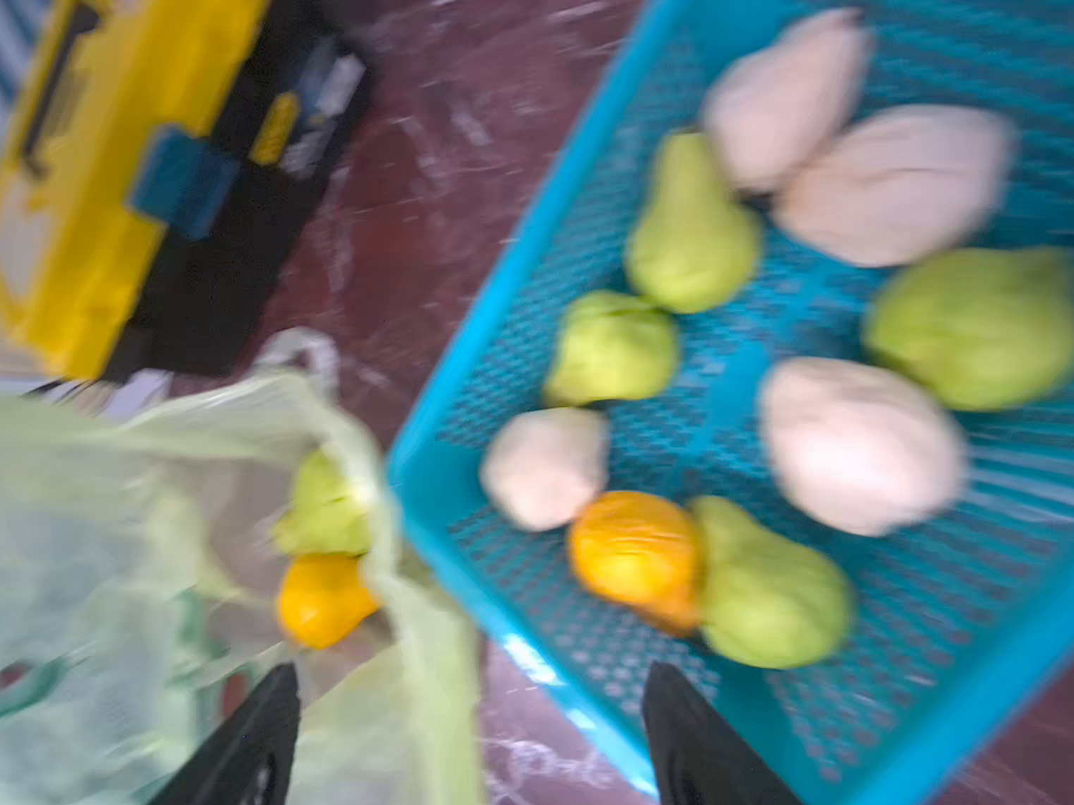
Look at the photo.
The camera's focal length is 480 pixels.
required jaw opening for the light green pear at 694,249: 0.065 m
